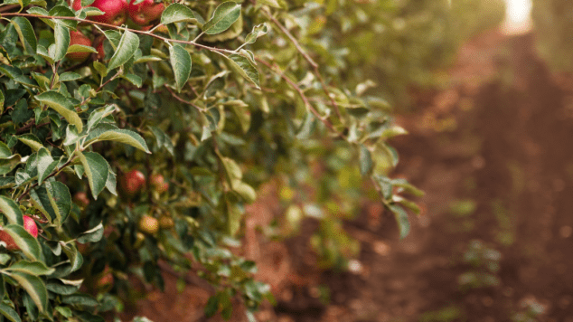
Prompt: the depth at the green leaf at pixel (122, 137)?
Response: 929mm.

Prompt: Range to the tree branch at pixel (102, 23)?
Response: 976mm.

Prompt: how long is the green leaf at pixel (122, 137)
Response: 85mm.

